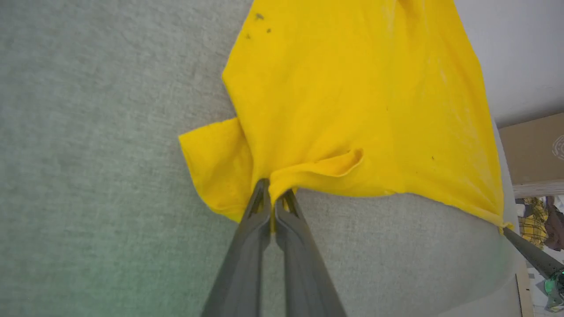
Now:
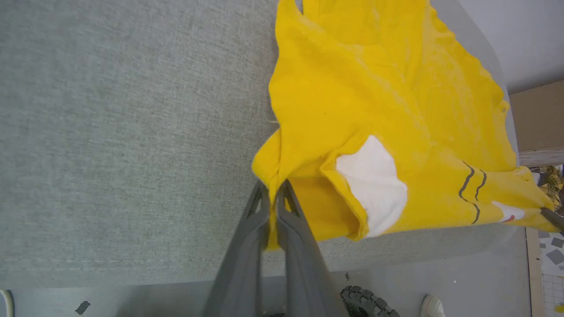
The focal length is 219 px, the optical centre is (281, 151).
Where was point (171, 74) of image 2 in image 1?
[164, 135]
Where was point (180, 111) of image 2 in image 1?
[173, 183]
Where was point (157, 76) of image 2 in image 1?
[144, 138]
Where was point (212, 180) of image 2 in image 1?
[211, 271]
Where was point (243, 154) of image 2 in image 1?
hidden
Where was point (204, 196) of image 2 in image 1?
[199, 294]
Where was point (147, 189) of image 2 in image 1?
[121, 295]
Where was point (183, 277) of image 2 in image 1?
out of view
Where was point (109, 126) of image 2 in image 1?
[71, 211]
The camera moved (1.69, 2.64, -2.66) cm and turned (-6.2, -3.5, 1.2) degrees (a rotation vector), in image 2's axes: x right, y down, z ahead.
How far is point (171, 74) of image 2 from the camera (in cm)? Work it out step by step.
Same point in image 1: (164, 135)
Lens distortion: small
Without the rotation = (164, 135) rotated by (6.2, 3.5, -1.2) degrees = (179, 114)
Shift in y = 114 - 74 = 40 px
Pixels from centre = 114 - 151 = -37 px
Depth = (focal length * move down - pixels from centre * move ahead) / shift = (219 * 2.64 - (-37) * (-2.66)) / 40 = (578.16 - 98.42) / 40 = 479.74 / 40 = 12.0 cm
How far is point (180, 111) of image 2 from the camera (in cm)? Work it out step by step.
Same point in image 1: (173, 183)
Lens distortion: small
Without the rotation = (173, 183) rotated by (6.2, 3.5, -1.2) degrees = (191, 161)
Shift in y = 161 - 111 = 50 px
Pixels from centre = 161 - 151 = 10 px
Depth = (focal length * move down - pixels from centre * move ahead) / shift = (219 * 2.64 - 10 * (-2.66)) / 50 = (578.16 - (-26.6)) / 50 = 604.76 / 50 = 12.1 cm
